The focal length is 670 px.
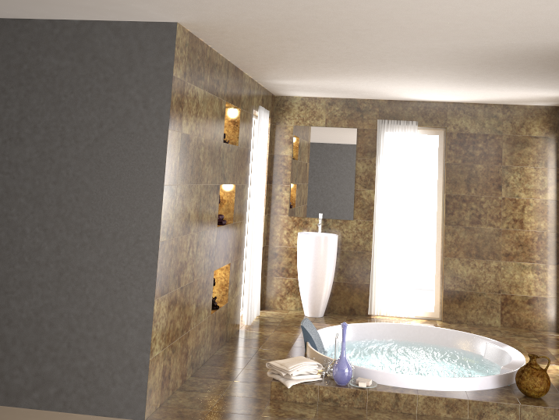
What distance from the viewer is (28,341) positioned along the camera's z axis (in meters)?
4.59

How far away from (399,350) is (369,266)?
6.38 ft

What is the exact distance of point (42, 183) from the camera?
4545 mm

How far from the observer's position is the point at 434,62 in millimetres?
5295

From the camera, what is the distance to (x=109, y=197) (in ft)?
14.7

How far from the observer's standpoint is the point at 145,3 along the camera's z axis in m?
3.90

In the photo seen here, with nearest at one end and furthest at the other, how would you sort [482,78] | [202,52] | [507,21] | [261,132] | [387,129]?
[507,21], [202,52], [482,78], [261,132], [387,129]

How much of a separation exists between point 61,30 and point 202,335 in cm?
262

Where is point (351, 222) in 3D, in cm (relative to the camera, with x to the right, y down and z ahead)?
(84, 13, 803)

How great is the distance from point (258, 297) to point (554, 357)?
302 centimetres

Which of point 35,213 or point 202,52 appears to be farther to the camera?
point 202,52

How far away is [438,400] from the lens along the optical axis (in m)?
4.79

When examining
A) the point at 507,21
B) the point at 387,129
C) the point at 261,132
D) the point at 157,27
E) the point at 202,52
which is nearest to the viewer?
the point at 507,21

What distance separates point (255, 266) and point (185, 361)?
7.30 feet

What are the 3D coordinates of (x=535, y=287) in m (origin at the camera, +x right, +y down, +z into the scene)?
(2.86, 0.85, 7.73)

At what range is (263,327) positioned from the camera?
7.21 metres

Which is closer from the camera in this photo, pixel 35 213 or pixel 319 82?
pixel 35 213

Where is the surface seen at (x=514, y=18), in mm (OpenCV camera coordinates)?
(1357, -1091, 3722)

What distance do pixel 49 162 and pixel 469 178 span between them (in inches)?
195

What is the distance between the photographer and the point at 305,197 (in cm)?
810

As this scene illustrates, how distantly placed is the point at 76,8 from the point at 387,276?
4.99m

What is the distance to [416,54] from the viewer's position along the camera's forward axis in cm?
498

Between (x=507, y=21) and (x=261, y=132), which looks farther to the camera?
(x=261, y=132)
